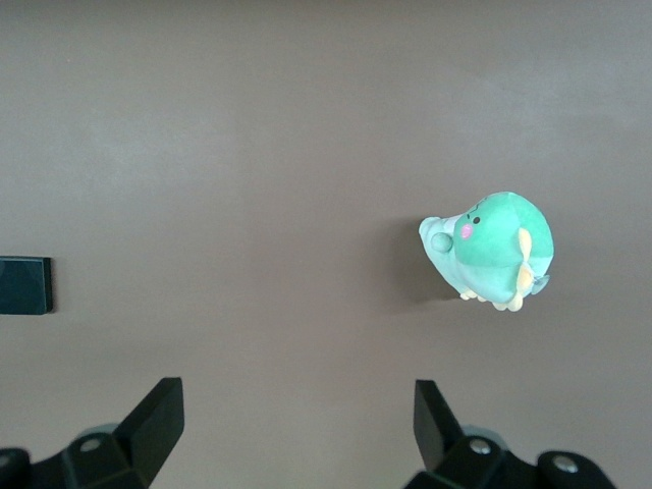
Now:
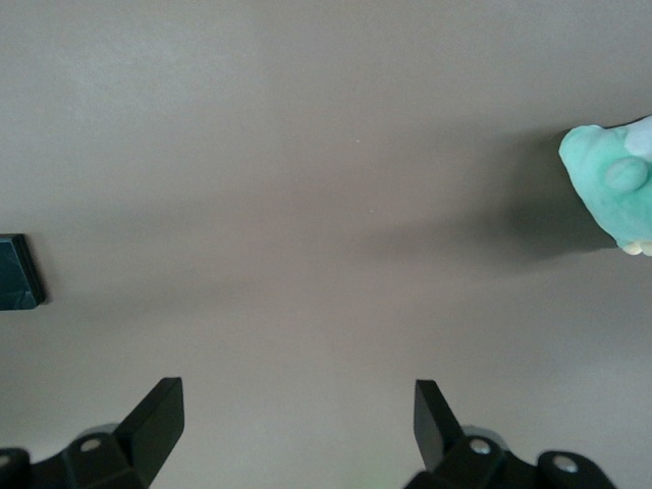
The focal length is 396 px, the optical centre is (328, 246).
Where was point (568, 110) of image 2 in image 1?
[423, 207]
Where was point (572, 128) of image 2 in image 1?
[425, 218]
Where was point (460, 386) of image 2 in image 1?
[361, 401]
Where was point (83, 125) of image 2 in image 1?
[114, 188]
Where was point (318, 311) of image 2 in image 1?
[258, 332]
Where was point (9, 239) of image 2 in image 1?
[41, 260]
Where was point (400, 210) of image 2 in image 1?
[319, 262]
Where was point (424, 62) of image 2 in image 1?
[336, 172]
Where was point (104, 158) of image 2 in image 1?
[124, 210]
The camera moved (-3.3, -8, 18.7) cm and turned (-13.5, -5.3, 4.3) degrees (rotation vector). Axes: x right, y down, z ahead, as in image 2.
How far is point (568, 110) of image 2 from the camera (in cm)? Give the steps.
In image 1: (423, 207)
Lens distortion: small
Corrected for the turn = (423, 207) rotated by (13.5, 5.3, -4.3) degrees = (462, 97)
Disparity in x = 462 - 568 = -106 px
Pixels from centre = 462 - 328 = 134 px
Depth = (focal length * move right - pixels from centre * move ahead) / disparity = (396 * (-3.3) - 134 * 18.7) / (-106) = (-1306.8 - 2505.8) / (-106) = -3812.6 / (-106) = 36.0 cm
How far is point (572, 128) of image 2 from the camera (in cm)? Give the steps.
In image 1: (425, 218)
Lens distortion: small
Corrected for the turn = (425, 218) rotated by (13.5, 5.3, -4.3) degrees = (465, 109)
Disparity in x = 465 - 572 = -107 px
Pixels from centre = 465 - 328 = 137 px
Depth = (focal length * move right - pixels from centre * move ahead) / disparity = (396 * (-3.3) - 137 * 18.7) / (-107) = (-1306.8 - 2561.9) / (-107) = -3868.7 / (-107) = 36.2 cm
